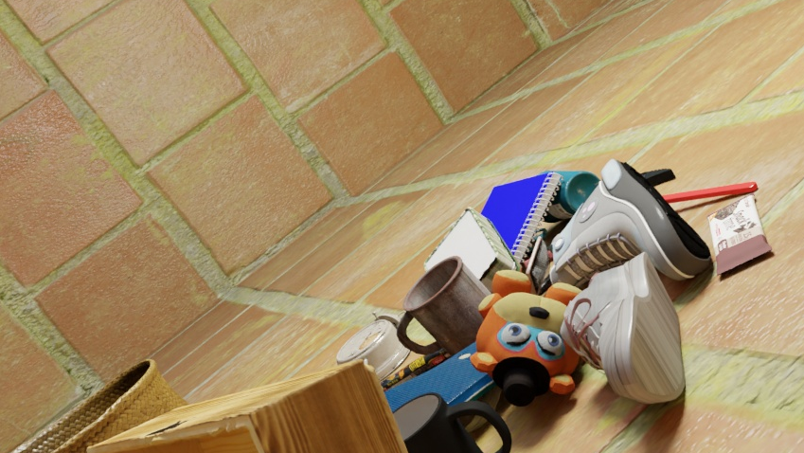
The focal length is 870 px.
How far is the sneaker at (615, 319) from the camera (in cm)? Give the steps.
Edge pixels: (594, 273), (662, 403)
Physical size across the view ≈ 12.7 cm
Size in the image = sqrt((662 - 594)^2 + (403 - 273)^2) = 147 px
Distance from the camera = focal length * physical size / size in the image = 870 * 12.7 / 147 = 75.2 cm
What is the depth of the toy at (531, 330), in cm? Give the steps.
Edge pixels: (519, 271), (519, 406)
Physical size across the view ≈ 13.3 cm
Size in the image = 406 - 271 = 135 px
Distance from the camera = focal length * physical size / size in the image = 870 * 13.3 / 135 = 85.7 cm
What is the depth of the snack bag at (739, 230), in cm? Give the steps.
Edge pixels: (725, 206), (744, 263)
Physical size across the view ≈ 6.2 cm
Size in the image = sqrt((744 - 725)^2 + (263 - 206)^2) = 60 px
Distance from the camera = focal length * physical size / size in the image = 870 * 6.2 / 60 = 89.9 cm
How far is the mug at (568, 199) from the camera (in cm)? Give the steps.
Edge pixels: (544, 220), (596, 175)
Physical size across the view ≈ 9.7 cm
Size in the image = sqrt((596 - 544)^2 + (220 - 175)^2) = 69 px
Distance from the camera = focal length * physical size / size in the image = 870 * 9.7 / 69 = 122.3 cm
